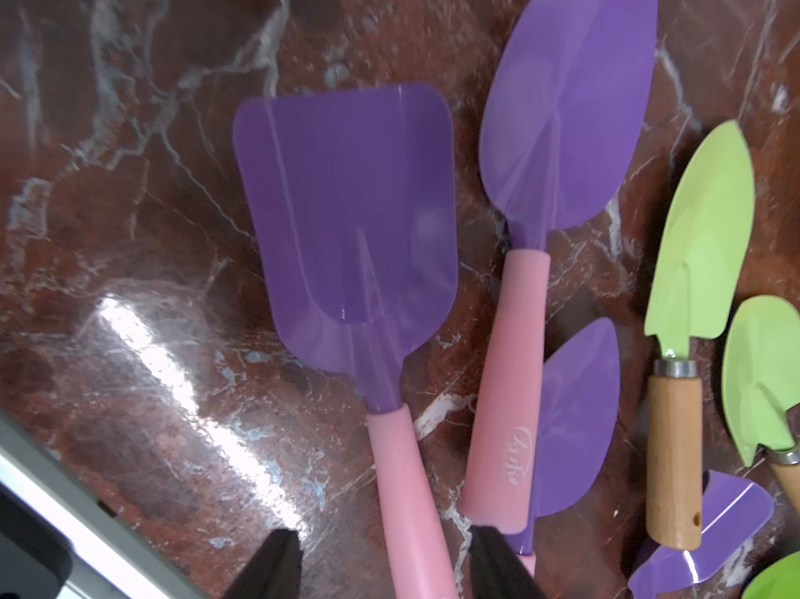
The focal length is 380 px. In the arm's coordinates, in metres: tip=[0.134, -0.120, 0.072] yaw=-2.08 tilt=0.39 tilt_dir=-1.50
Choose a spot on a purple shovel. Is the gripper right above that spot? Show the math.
Purple shovel: at (738, 504)
Spot straight below the gripper: (331, 423)
Error right in the image ≈ 0.230 m
Error up in the image ≈ -0.076 m
Image right, in the arm's axes = (cos(yaw), sin(yaw)) = (cos(-2.08), sin(-2.08)) = (-0.487, -0.873)
Image up, in the arm's axes = (-sin(yaw), cos(yaw)) = (0.873, -0.487)
Move = error right × image right + error up × image up = 0.230 × (-0.487, -0.873) + (-0.076) × (0.873, -0.487) = (-0.178, -0.164) m
Target = tip + move = (0.134, -0.120) + (-0.178, -0.164) = (-0.044, -0.284) m
Distance to move = √((-0.178)² + (-0.164)²) = 0.242 m
Lined up (within 0.02 m)? 0.242 ≥ 0.02, so no
